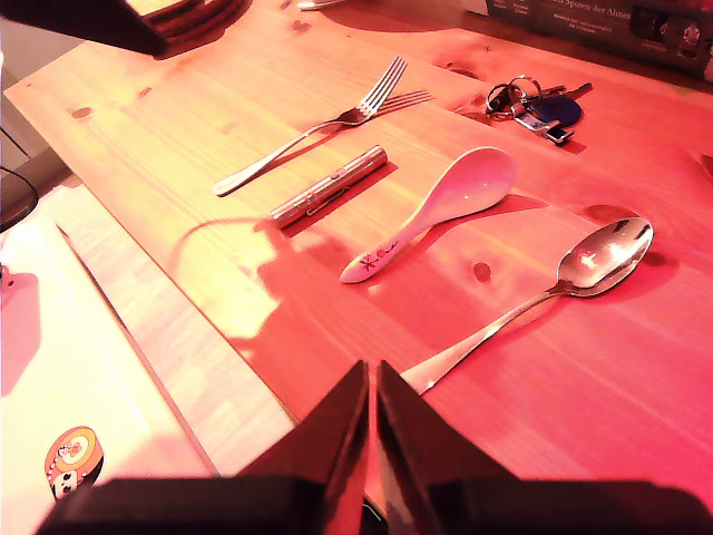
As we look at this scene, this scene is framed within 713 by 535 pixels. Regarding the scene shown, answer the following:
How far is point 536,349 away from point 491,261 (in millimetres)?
73

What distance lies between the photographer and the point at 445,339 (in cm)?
32.6

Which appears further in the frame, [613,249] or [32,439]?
[32,439]

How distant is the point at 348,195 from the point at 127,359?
0.215 meters

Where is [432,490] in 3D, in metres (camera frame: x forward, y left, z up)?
(0.070, -0.010, -0.031)

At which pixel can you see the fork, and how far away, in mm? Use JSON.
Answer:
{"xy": [318, 125], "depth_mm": 503}

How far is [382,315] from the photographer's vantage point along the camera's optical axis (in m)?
0.349

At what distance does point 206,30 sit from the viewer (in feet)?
2.300

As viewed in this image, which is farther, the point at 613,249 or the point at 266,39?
the point at 266,39

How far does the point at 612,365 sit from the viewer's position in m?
0.292

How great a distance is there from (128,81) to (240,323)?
45.9 centimetres

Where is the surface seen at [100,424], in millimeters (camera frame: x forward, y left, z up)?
(354, 182, -109)

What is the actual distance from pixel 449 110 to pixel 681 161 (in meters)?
0.192

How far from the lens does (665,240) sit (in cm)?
33.1

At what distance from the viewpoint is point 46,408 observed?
0.374 meters

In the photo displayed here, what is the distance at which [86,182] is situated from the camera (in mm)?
541

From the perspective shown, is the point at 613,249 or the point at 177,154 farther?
the point at 177,154

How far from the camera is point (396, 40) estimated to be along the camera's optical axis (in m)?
0.563
